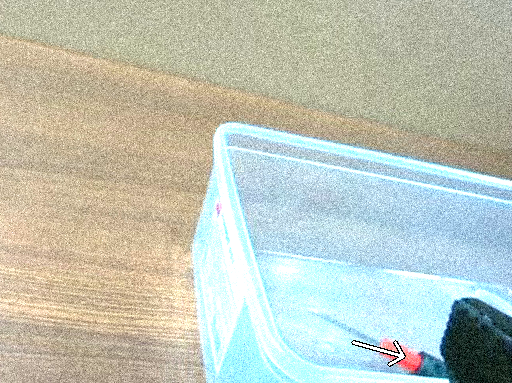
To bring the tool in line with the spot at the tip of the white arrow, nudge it right.
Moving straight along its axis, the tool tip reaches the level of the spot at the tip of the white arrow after 16.6 cm.
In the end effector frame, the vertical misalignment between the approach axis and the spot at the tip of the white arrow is 20.0 cm down.
